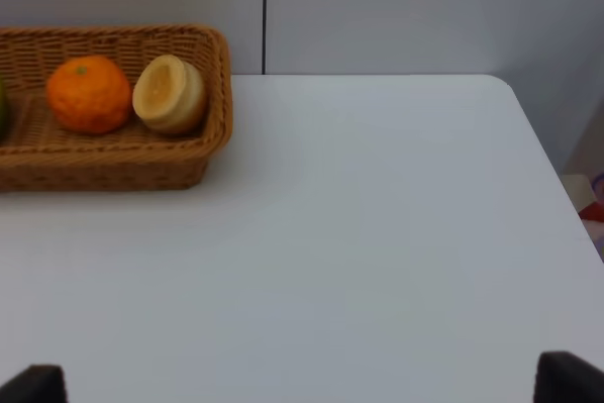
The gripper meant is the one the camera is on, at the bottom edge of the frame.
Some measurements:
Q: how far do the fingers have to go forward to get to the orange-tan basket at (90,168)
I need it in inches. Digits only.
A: 15.5
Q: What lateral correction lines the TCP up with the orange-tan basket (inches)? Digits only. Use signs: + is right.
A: -6.3
